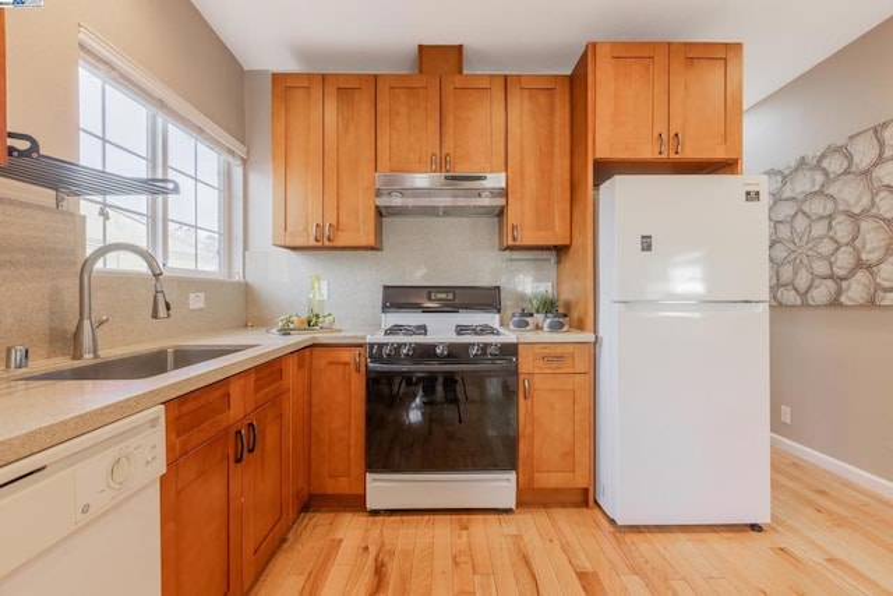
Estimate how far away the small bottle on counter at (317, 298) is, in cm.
274.0
